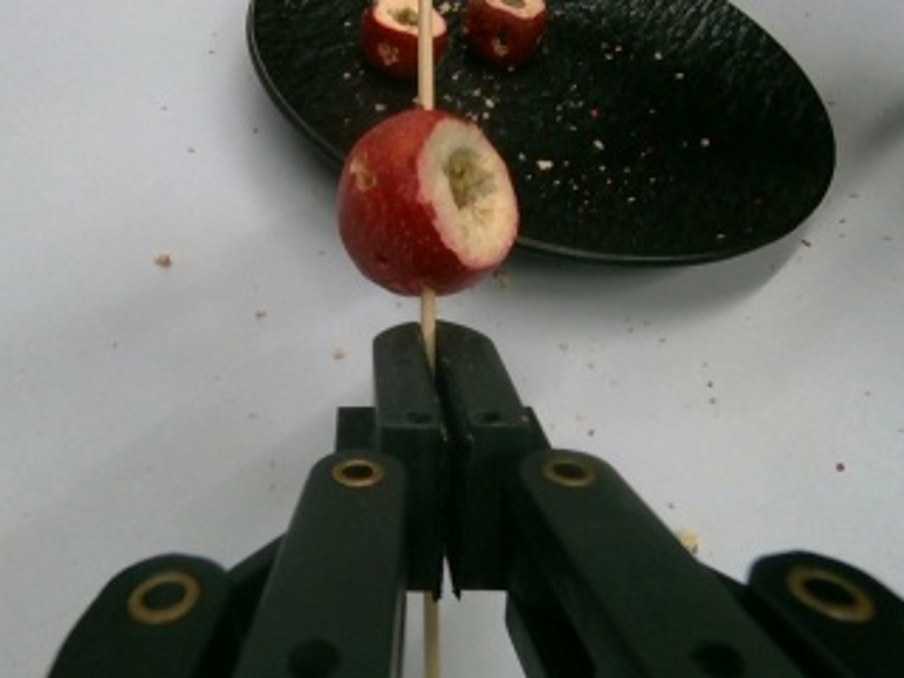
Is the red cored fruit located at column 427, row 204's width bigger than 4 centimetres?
No
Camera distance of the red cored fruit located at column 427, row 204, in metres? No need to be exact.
Approx. 0.08 metres
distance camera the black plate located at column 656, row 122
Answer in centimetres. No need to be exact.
Approx. 22 centimetres
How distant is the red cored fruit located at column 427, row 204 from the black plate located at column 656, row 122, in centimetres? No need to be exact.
Approx. 18 centimetres
